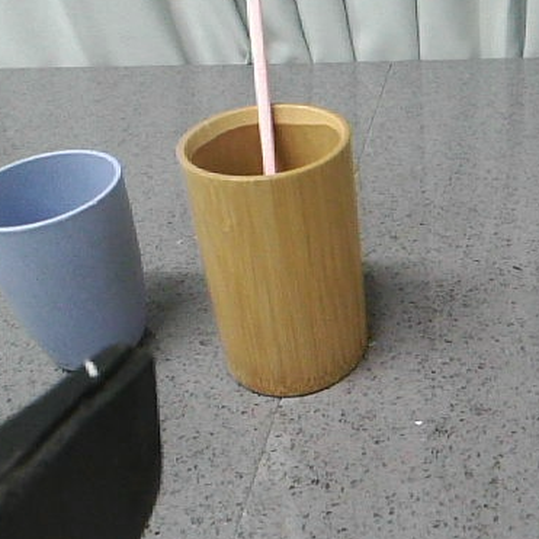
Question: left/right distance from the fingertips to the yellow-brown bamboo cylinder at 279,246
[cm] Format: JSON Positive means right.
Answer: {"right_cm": -4.5}

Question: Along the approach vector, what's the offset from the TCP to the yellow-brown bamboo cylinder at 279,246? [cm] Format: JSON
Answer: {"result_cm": 19.5}

